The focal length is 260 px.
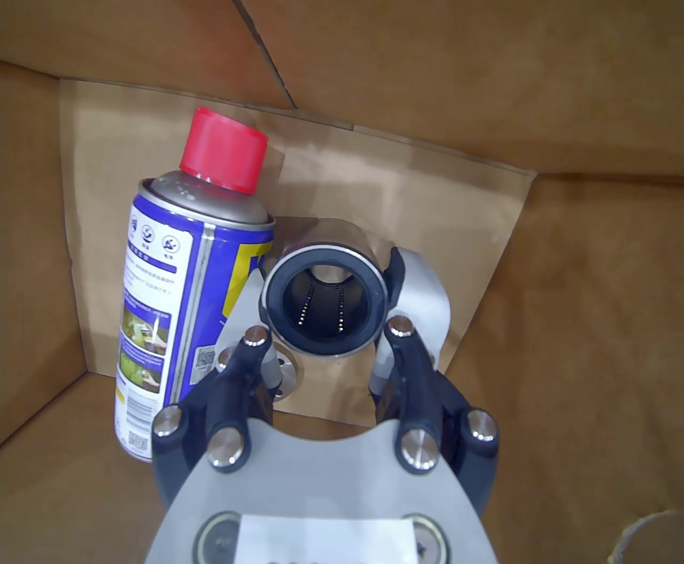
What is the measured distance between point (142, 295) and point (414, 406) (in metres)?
0.11

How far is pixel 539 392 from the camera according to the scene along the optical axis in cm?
11.5

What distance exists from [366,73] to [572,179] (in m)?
0.12

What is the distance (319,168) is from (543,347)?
15.0cm

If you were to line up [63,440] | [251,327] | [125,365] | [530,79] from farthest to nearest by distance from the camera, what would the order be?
[63,440]
[125,365]
[251,327]
[530,79]

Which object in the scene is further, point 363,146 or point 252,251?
point 363,146

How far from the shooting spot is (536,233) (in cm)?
13.7

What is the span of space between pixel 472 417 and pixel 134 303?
5.15 inches

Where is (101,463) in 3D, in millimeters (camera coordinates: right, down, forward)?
(-136, 113, 140)

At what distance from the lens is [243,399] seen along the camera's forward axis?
0.07 meters

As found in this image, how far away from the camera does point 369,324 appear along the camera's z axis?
0.298 feet

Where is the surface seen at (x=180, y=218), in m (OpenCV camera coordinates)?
(-0.056, -0.020, 0.093)

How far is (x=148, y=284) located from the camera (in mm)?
102

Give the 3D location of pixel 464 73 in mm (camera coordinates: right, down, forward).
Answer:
(36, -53, 63)

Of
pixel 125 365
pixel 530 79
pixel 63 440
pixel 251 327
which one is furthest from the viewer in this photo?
pixel 63 440

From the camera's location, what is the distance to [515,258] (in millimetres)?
149

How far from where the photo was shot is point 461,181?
145 mm

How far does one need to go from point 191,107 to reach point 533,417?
9.42 inches

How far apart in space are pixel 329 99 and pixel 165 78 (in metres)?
0.08

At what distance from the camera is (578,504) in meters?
0.08

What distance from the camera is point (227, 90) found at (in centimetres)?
12.0

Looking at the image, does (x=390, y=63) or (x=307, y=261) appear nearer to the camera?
(x=390, y=63)

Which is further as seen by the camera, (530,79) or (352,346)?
(352,346)
